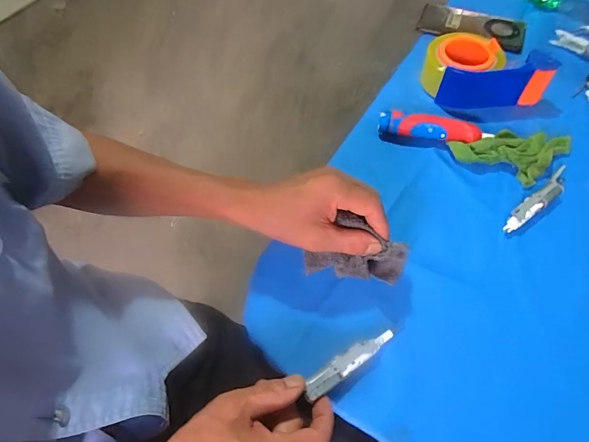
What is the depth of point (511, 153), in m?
0.47
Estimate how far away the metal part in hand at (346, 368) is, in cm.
35.8
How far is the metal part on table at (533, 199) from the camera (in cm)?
44.8
